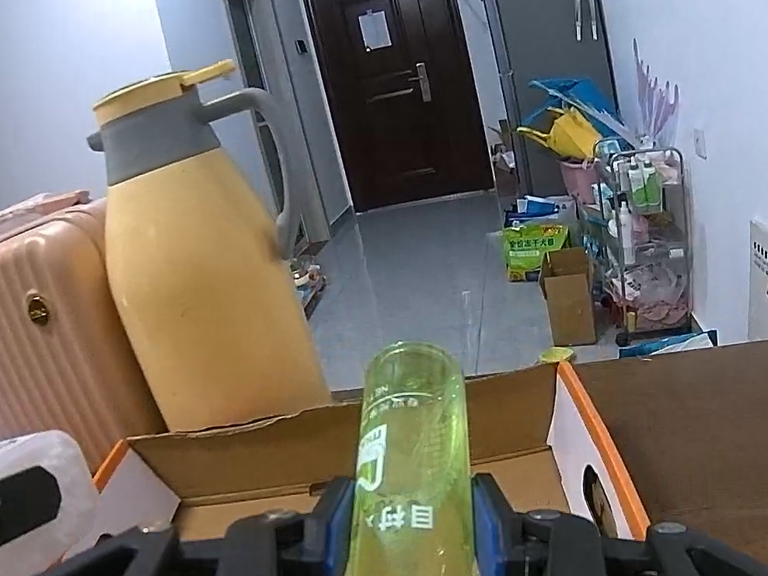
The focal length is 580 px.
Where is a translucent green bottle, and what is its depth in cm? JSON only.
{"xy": [412, 540], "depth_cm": 11.8}
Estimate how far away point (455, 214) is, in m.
4.208
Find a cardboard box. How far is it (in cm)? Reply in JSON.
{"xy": [537, 431], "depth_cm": 39.8}
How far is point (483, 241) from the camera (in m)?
3.489
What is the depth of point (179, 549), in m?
0.088
